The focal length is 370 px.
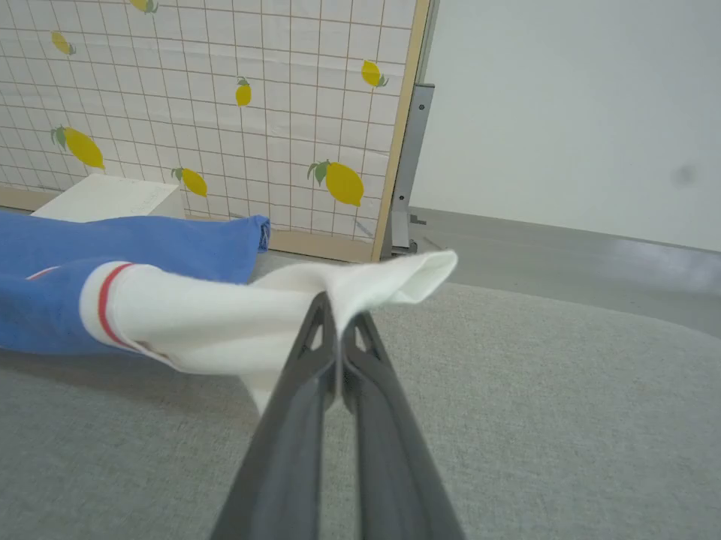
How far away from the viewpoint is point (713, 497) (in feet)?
0.641

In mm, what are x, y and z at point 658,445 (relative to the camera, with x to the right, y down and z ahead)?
(165, 97, 215)

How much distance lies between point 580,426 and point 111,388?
25.6cm

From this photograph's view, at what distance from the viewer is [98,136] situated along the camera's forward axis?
0.731 meters

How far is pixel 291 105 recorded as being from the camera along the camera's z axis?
2.176 ft

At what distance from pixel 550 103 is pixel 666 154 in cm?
28.7

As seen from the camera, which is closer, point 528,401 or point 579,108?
point 528,401

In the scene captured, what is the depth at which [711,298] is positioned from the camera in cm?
93.8

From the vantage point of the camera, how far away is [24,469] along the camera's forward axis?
14.6 cm

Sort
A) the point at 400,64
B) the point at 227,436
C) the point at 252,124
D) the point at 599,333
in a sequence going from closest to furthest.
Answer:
1. the point at 227,436
2. the point at 599,333
3. the point at 400,64
4. the point at 252,124

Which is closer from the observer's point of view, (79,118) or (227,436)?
(227,436)

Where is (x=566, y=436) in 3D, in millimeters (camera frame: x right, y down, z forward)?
(111, 90, 208)

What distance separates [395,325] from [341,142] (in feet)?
1.724

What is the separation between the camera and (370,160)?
2.348ft

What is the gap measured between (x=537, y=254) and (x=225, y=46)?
86.5 centimetres

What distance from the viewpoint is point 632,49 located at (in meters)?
0.719

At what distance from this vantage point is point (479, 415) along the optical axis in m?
0.208

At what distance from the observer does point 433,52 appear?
0.747 metres

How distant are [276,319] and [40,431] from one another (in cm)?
14.6

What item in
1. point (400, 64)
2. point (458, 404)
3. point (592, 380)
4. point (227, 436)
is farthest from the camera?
point (400, 64)

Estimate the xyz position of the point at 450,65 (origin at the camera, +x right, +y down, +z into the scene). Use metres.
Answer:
(0.181, -0.413, 0.759)

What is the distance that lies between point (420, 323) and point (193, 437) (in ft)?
0.519

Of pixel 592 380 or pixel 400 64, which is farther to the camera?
pixel 400 64
